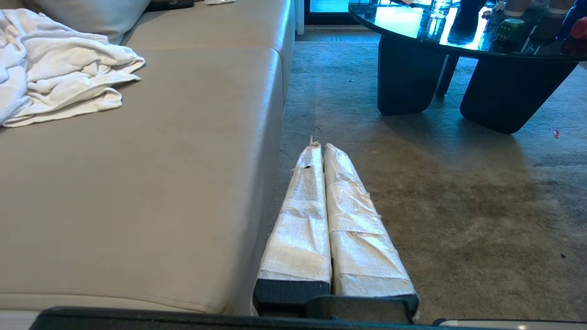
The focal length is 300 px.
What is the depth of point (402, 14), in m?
1.02
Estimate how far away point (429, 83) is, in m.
1.25
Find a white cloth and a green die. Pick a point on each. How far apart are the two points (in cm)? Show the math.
White cloth: pixel (64, 67), depth ≈ 68.4 cm
Green die: pixel (510, 29), depth ≈ 81.6 cm
Difference across the image ≈ 114.5 cm
Depth difference = 81.6 − 68.4 = 13.2 cm
Total distance = √(difference across the image² + depth difference²) = √(114.5² + 13.2²) = 115.3 cm
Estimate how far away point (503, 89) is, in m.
1.15
